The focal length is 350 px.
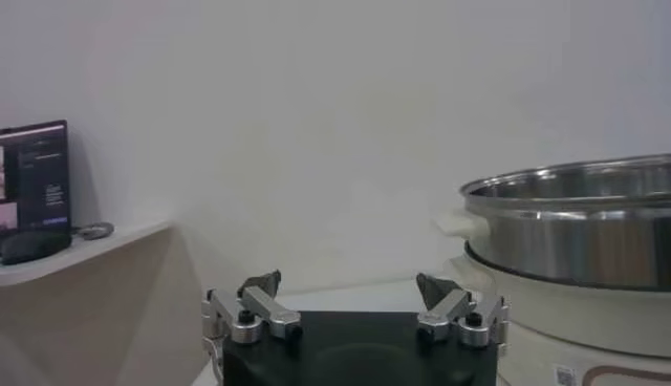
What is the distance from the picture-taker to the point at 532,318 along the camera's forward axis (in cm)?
32.8

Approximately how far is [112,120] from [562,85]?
3.150ft

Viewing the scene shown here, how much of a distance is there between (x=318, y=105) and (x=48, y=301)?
2.664 ft

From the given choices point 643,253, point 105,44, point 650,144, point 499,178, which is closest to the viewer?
point 643,253

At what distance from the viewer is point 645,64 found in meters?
0.662

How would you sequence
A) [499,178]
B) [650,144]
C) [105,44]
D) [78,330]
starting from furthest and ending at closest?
[78,330]
[105,44]
[650,144]
[499,178]

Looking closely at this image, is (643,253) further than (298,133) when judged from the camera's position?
No

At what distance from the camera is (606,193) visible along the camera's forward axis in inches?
18.02

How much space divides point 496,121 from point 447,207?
7.86 inches

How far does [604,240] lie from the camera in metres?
0.266

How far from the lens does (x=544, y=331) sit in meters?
0.322

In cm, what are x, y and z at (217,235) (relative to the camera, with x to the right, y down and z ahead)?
(-27.1, 9.3, 78.0)

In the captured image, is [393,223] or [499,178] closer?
[499,178]

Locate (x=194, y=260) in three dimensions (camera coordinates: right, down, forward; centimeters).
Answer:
(-32.9, 15.2, 79.3)

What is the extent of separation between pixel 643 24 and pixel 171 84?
958 millimetres

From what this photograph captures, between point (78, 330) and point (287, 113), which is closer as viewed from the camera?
point (287, 113)

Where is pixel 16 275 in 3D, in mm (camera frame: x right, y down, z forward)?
(-417, 105, 444)

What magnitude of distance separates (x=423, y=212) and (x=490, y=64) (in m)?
0.326

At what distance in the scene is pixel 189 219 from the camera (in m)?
0.782

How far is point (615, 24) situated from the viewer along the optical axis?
2.165 feet

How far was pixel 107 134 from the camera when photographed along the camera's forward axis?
77.7cm

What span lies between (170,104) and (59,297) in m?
0.551

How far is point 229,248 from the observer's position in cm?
78.2
